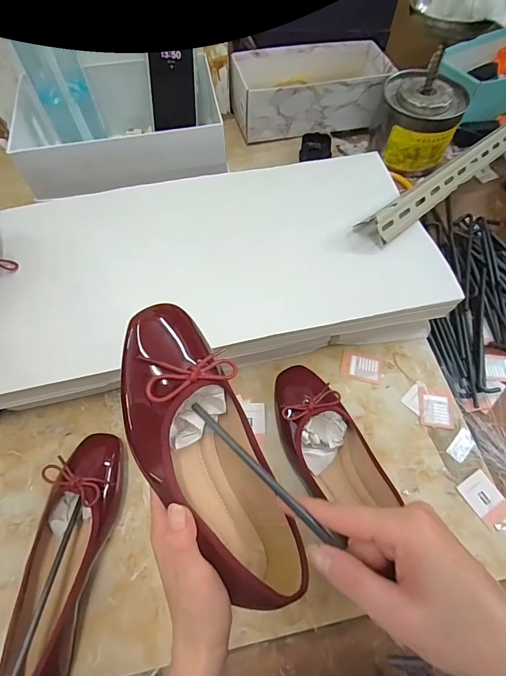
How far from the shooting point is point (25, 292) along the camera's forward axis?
17.14 inches

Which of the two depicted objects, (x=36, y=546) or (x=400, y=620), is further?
(x=36, y=546)

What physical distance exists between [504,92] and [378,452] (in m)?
0.782

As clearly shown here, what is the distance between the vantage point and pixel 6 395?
41.6cm

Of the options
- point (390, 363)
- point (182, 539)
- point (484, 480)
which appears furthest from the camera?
point (390, 363)

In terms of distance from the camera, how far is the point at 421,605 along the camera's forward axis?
0.615 ft

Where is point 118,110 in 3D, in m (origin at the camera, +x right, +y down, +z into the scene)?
(-0.234, -0.395, 0.639)

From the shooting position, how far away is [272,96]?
611 mm

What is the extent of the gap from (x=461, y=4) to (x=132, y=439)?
2.164 ft

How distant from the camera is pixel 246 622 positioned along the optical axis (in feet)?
1.172

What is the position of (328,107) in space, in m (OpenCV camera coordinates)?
(0.133, -0.407, 0.651)

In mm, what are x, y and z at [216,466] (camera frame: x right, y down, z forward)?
(-30, 106, 303)

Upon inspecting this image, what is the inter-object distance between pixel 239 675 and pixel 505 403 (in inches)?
16.58

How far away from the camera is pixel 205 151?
1.736 ft

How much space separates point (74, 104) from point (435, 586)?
28.77 inches

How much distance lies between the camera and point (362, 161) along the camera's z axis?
1.676ft

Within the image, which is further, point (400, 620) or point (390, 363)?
point (390, 363)

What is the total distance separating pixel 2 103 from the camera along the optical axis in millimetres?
595

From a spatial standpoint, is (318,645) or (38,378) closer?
(318,645)

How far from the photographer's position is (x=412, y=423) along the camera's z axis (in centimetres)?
44.5

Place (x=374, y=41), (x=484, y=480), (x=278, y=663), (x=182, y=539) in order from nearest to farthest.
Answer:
(x=182, y=539), (x=278, y=663), (x=484, y=480), (x=374, y=41)

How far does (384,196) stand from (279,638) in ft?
1.769

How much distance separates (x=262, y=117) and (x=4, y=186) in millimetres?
458
